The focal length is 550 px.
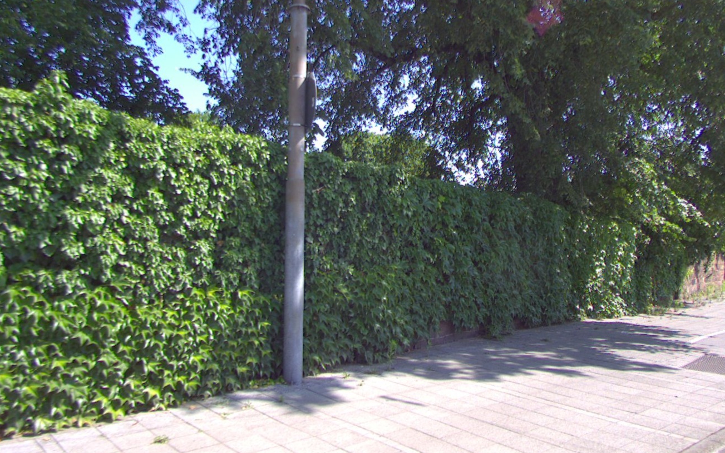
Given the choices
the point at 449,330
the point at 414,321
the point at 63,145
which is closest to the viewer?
the point at 63,145

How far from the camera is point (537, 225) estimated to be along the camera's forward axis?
9.68m

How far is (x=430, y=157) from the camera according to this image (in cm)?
2116

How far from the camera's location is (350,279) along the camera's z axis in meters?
6.44

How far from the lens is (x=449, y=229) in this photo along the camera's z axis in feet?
25.8

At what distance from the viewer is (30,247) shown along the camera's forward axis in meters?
4.03

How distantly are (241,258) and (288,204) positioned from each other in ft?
2.49

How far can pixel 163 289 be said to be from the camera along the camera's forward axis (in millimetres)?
4918

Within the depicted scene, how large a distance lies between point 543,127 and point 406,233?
221 inches

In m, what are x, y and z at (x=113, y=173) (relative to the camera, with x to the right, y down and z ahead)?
(-2.06, -0.42, 4.51)

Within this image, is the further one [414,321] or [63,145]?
[414,321]

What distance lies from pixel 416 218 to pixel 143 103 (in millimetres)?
4112

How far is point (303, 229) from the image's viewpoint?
19.7ft

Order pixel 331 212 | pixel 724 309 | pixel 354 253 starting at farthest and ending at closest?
pixel 724 309, pixel 354 253, pixel 331 212

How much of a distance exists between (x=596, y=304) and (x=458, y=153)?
400 inches

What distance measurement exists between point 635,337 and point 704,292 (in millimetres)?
11841

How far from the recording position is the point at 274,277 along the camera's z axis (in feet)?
18.9

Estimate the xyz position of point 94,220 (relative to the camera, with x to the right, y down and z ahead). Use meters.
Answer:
(-2.15, -0.04, 4.37)

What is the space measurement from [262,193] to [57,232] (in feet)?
6.38

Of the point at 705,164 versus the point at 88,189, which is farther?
the point at 705,164

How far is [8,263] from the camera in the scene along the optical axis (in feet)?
12.9

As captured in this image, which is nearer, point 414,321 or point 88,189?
point 88,189

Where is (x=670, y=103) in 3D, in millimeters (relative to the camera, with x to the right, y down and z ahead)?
(4918, -1885, 9028)
